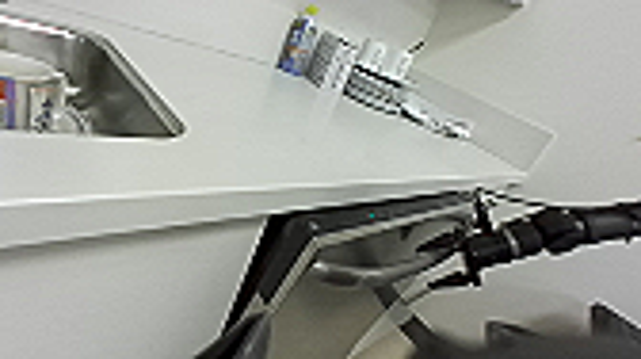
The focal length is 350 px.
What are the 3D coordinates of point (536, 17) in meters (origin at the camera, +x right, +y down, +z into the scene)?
(0.760, -0.573, 1.219)

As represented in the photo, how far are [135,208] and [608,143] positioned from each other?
1340mm

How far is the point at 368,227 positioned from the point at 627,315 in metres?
1.08

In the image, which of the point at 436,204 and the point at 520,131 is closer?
the point at 436,204

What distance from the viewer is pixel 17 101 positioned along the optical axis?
0.43m

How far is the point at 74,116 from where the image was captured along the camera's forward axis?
0.60 meters

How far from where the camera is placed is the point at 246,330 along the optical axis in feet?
0.34

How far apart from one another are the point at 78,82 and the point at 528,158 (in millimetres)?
1339

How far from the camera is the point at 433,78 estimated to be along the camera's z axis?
1.47m

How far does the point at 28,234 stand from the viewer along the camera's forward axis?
24.6 centimetres

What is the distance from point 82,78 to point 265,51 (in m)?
0.54

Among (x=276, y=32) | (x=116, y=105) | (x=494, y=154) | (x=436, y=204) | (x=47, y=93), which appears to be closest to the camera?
(x=47, y=93)

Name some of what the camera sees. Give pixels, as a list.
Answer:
- dishwasher (314, 276)
- white counter (238, 143)

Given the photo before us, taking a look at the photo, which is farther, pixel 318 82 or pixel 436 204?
pixel 318 82

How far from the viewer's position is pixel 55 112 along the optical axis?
1.626ft

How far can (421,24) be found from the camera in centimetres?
145.8

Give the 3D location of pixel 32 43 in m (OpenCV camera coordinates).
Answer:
(-0.491, -0.232, 0.590)

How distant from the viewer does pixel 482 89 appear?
1.34 metres
